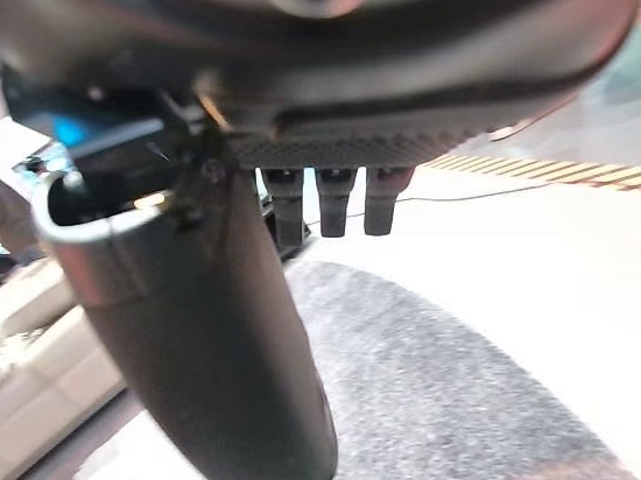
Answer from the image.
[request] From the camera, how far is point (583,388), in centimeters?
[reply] 34.9 cm.
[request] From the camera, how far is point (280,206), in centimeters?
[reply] 12.4 cm.
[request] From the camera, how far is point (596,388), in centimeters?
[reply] 34.2 cm.
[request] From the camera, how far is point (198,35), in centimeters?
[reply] 4.4 cm.
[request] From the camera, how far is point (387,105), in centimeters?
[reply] 5.3 cm.
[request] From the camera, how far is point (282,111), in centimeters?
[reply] 5.3 cm.
